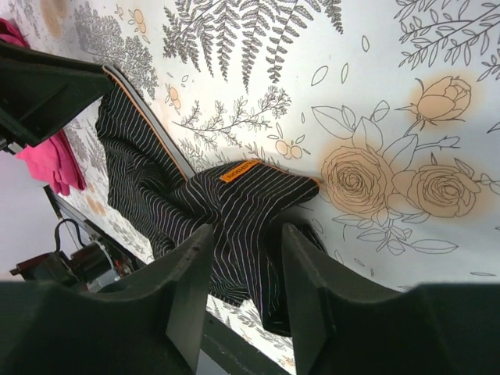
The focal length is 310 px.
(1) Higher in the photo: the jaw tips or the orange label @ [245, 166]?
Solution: the orange label @ [245, 166]
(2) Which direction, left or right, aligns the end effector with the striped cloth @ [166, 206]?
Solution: left
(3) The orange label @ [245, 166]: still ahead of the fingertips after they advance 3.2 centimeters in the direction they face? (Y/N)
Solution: Y
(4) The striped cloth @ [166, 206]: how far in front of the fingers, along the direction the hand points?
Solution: 0.07 meters
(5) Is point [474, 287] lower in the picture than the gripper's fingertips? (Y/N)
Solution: Y
